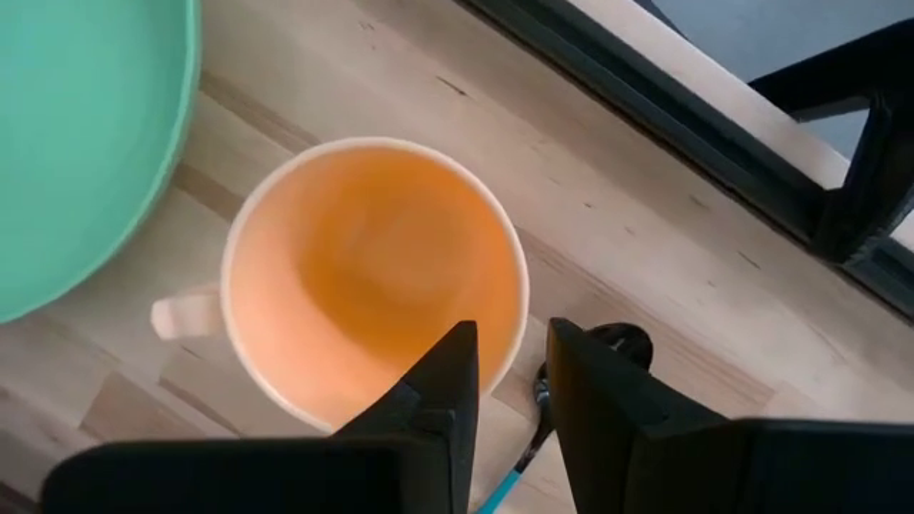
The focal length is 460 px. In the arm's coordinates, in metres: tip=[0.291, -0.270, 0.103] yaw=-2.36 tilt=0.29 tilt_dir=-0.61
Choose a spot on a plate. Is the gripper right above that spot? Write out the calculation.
Plate: at (100, 56)
Going straight down, the gripper lands at: (499, 280)
Gap right in the picture ≈ -0.179 m
Gap up in the picture ≈ 0.100 m
Picture right, in the arm's axes = (cos(yaw), sin(yaw)) = (cos(-2.36), sin(-2.36)) = (-0.710, -0.704)
Picture up, in the arm's axes = (-sin(yaw), cos(yaw)) = (0.704, -0.710)
Move = gap right × picture right + gap up × picture up = -0.179 × (-0.710, -0.704) + 0.100 × (0.704, -0.710) = (0.197, 0.055) m
Goal = tip + move = (0.291, -0.270) + (0.197, 0.055) = (0.488, -0.215) m
Length of the move = √(0.197² + 0.055²) = 0.205 m
Lined up (within 0.02 m)? 0.205 ≥ 0.02, so no
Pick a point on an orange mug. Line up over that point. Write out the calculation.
Orange mug: at (373, 256)
Going straight down, the gripper lands at: (499, 280)
Gap right in the picture ≈ -0.053 m
Gap up in the picture ≈ 0.013 m
Picture right, in the arm's axes = (cos(yaw), sin(yaw)) = (cos(-2.36), sin(-2.36)) = (-0.710, -0.704)
Picture up, in the arm's axes = (-sin(yaw), cos(yaw)) = (0.704, -0.710)
Move = gap right × picture right + gap up × picture up = -0.053 × (-0.710, -0.704) + 0.013 × (0.704, -0.710) = (0.047, 0.028) m
Goal = tip + move = (0.291, -0.270) + (0.047, 0.028) = (0.338, -0.242) m
Length of the move = √(0.047² + 0.028²) = 0.055 m
Lined up before the move (within 0.02 m)? 0.055 ≥ 0.02, so no
